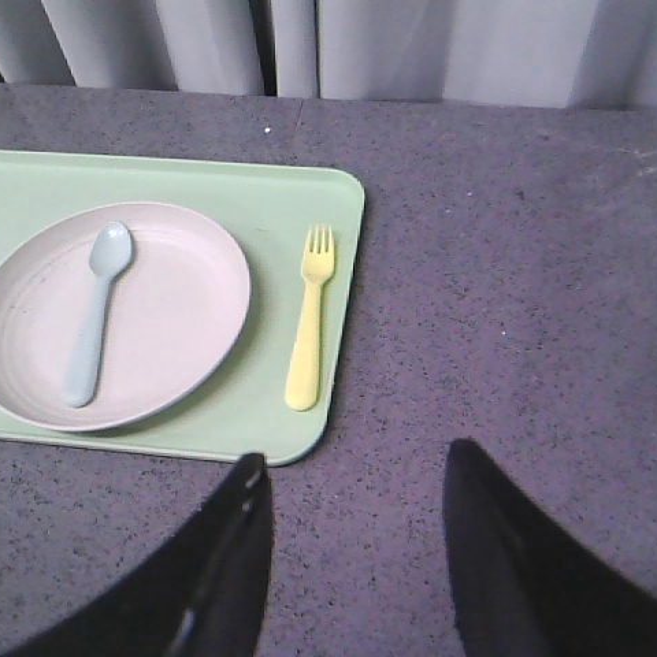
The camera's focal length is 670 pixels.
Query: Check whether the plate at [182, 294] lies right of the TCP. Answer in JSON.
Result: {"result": false}
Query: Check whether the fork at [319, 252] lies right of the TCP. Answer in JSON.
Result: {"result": false}
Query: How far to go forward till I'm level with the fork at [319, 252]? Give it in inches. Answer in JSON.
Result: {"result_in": 16.0}
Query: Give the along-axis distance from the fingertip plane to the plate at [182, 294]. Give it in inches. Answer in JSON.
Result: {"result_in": 14.9}
